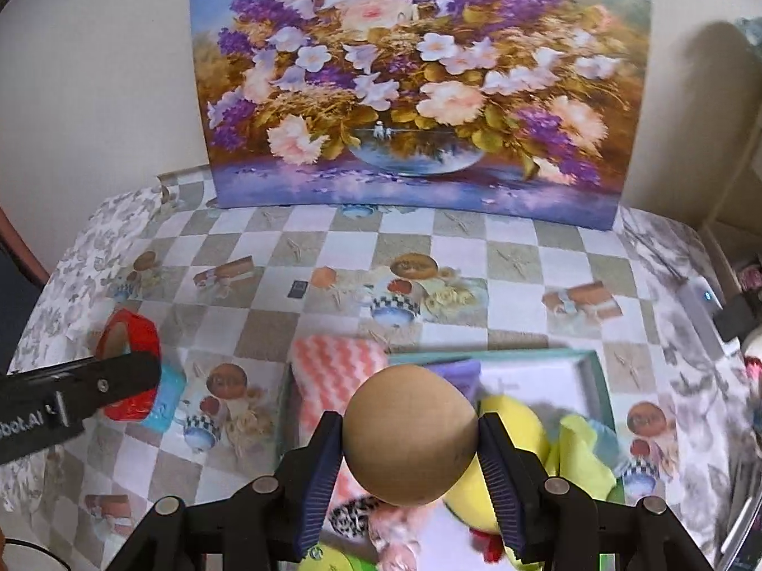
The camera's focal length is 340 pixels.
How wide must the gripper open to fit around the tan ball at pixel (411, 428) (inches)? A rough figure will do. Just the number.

2

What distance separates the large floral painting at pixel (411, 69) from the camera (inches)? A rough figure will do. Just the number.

12

